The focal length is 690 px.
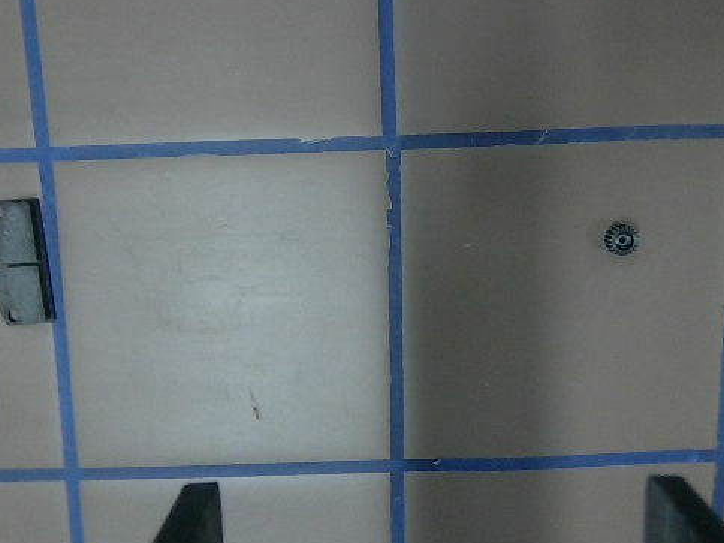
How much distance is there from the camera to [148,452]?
1.594ft

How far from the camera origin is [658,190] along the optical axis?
0.449 m

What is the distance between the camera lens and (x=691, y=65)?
430 millimetres

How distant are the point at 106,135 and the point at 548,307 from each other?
12.10 inches

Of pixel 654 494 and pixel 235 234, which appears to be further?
pixel 235 234

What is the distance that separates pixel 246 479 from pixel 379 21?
32.0 cm

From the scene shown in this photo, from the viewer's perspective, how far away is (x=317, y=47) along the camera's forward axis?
0.425 m

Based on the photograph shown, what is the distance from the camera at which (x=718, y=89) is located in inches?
17.08

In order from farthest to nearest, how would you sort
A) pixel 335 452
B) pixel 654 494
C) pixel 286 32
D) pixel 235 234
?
pixel 335 452 > pixel 235 234 > pixel 286 32 > pixel 654 494

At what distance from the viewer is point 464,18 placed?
1.386 ft

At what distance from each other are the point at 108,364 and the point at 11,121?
0.167 metres

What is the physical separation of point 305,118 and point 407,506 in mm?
279

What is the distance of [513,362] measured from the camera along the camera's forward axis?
1.559ft

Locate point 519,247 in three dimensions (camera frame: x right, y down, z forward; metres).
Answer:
(0.104, -0.016, 0.456)

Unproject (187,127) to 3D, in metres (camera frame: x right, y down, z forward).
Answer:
(-0.110, -0.090, 0.435)

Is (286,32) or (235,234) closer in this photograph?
(286,32)

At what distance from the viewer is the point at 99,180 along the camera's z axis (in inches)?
17.40

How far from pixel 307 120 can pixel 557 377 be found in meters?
0.242

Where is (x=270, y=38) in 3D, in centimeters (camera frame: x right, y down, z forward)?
(-5.7, -14.4, 42.4)

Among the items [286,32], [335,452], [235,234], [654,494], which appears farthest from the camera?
[335,452]

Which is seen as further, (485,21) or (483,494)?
(483,494)

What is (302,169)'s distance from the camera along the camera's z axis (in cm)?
44.3

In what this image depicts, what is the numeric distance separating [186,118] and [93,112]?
57mm
